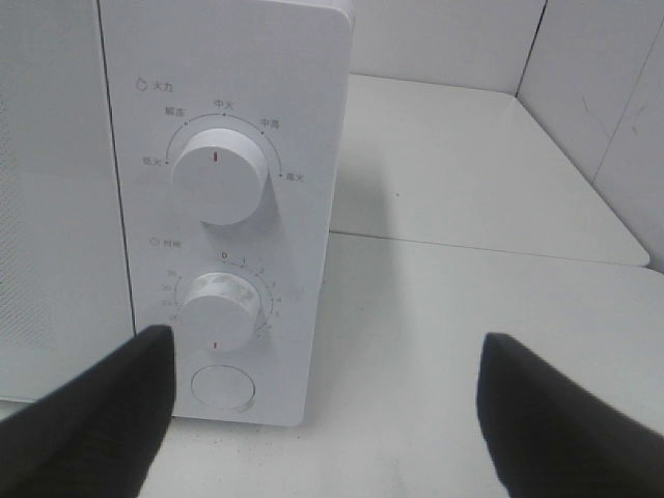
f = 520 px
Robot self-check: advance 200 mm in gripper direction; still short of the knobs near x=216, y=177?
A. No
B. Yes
A

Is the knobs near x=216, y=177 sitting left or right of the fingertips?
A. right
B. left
B

